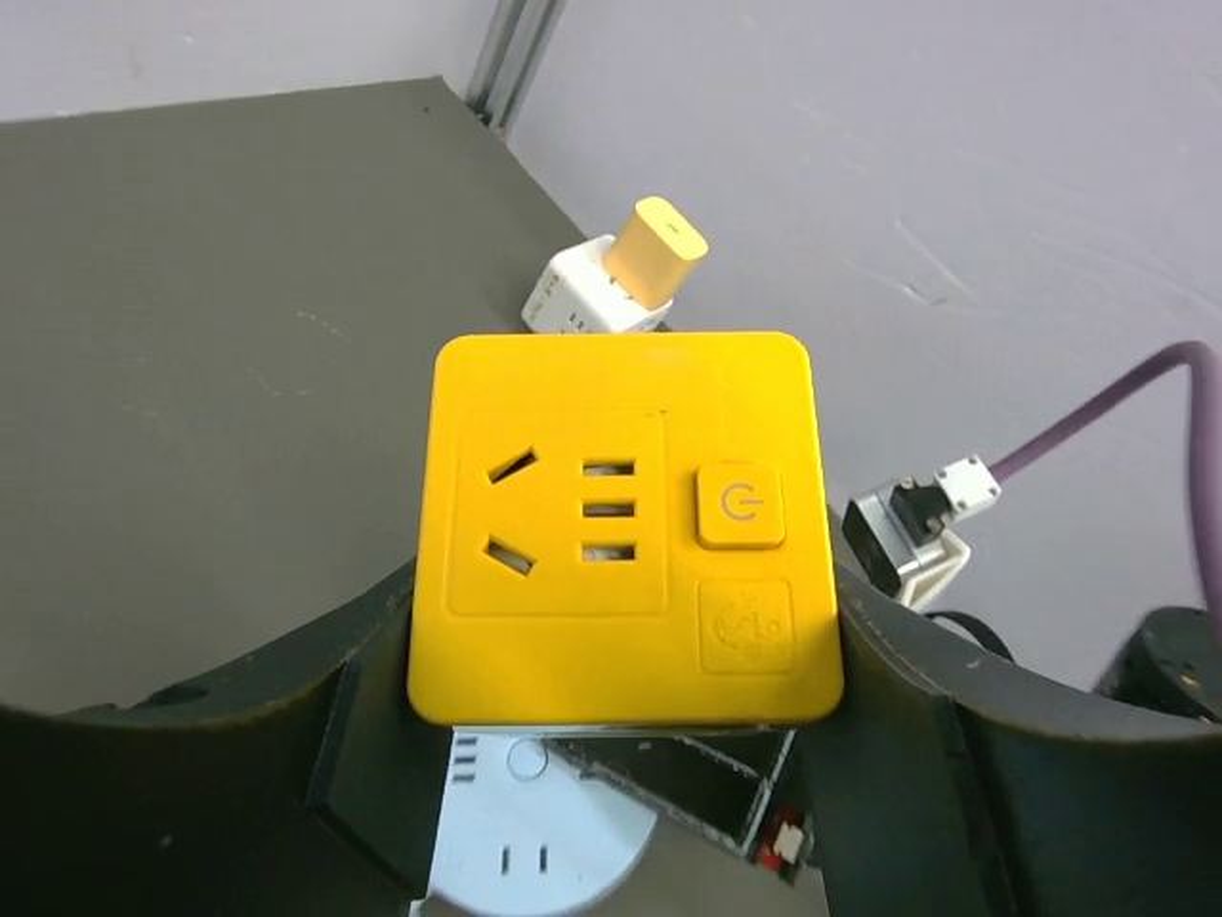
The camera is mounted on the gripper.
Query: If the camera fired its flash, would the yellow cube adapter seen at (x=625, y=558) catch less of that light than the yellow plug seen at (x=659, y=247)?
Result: No
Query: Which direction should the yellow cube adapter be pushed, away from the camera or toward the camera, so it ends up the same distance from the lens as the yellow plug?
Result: Away from the camera
